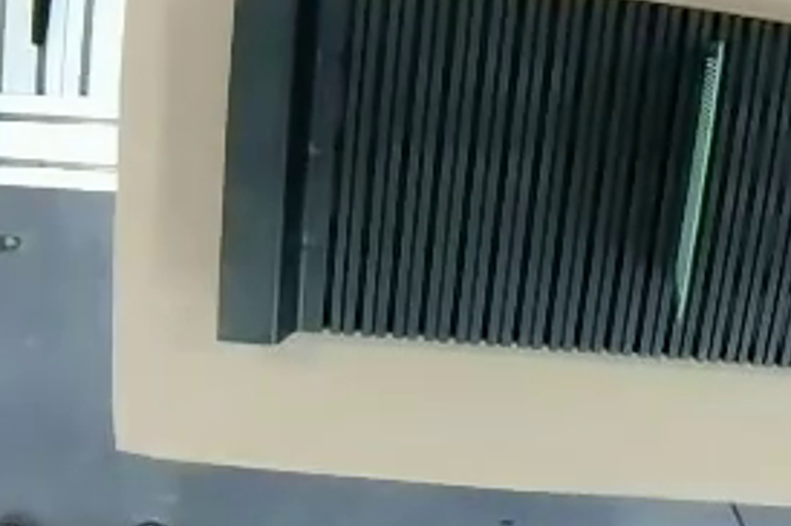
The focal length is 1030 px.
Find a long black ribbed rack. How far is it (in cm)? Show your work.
Position in the image: (463, 148)
Edge pixels: (668, 356), (692, 10)
Apparent size = sqrt((692 - 668)^2 + (356 - 10)^2) = 347 px
Actual size ≈ 17.6 cm
Distance = focal length * actual size / apparent size = 1030 * 17.6 / 347 = 52.2 cm
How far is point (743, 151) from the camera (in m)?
0.499
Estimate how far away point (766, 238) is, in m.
0.512
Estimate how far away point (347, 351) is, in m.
0.531
